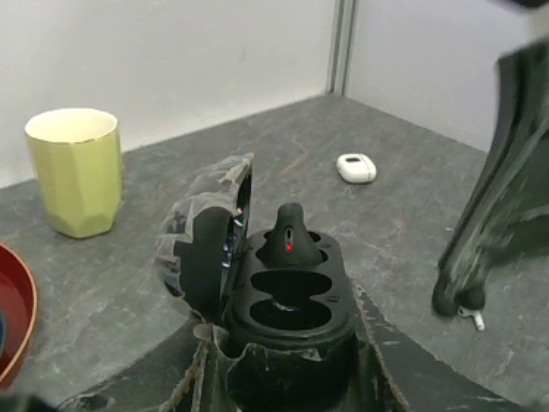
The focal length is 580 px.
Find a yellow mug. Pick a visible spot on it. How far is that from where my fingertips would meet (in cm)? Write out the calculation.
Where the fingertips would meet: at (292, 294), depth ≈ 14.9 cm
Yellow mug: at (74, 142), depth ≈ 50.7 cm
Forward = object depth - fingertip depth = 50.7 - 14.9 = 35.8 cm
Right of the fingertips ≈ -19.7 cm
Down from the fingertips ≈ -8.9 cm
Distance = sqrt(forward^2 + right^2 + down^2) = sqrt(35.8^2 + (-19.7)^2 + (-8.9)^2) = 41.8 cm
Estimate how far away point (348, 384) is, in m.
0.084
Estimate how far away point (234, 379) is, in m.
0.087
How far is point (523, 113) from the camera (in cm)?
27.3
